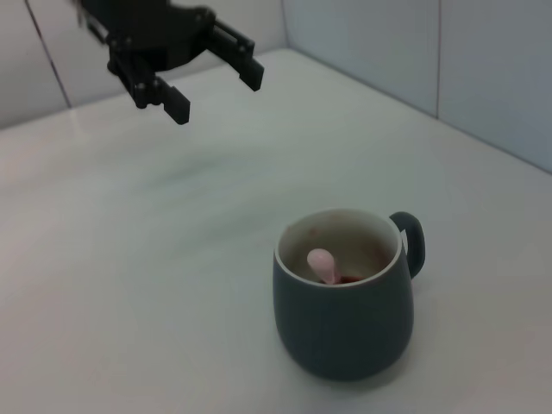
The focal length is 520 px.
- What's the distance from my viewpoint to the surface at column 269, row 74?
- Somewhere near 82cm.
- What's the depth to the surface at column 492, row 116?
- 54cm from the camera.
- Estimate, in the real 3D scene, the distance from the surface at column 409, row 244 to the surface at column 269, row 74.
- Roughly 52cm in a straight line.
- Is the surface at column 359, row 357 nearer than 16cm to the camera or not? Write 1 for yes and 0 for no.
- 0
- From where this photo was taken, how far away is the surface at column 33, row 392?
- It's about 37cm away.
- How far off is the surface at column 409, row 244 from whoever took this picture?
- Around 37cm.
